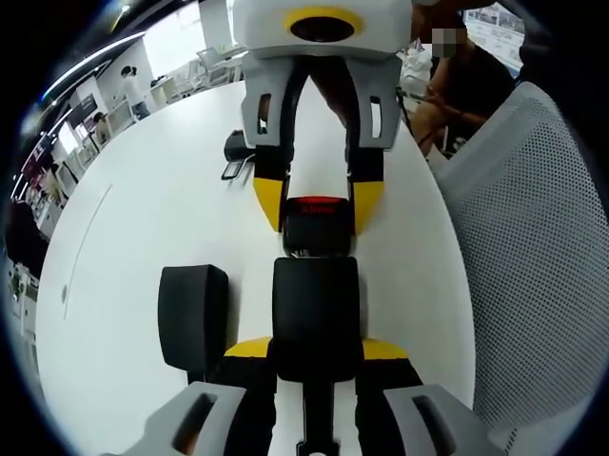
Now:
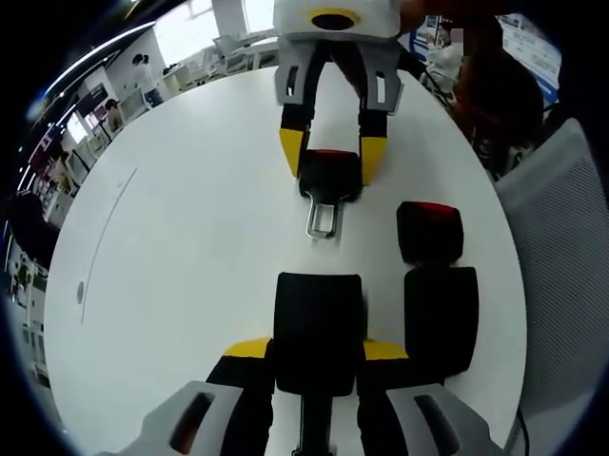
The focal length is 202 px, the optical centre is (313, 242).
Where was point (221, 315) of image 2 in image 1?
[147, 302]
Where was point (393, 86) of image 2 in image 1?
moved
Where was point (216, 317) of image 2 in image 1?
[144, 304]
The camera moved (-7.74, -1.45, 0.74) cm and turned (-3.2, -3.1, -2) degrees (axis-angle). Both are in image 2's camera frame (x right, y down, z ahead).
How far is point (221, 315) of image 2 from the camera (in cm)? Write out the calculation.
Match in image 1: (147, 302)
Lens distortion: too large to triangulate
Depth ~ 14.0 cm
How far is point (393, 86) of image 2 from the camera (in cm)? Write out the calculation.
Match in image 1: it moved, so can't triangulate
Depth ~ 11.5 cm
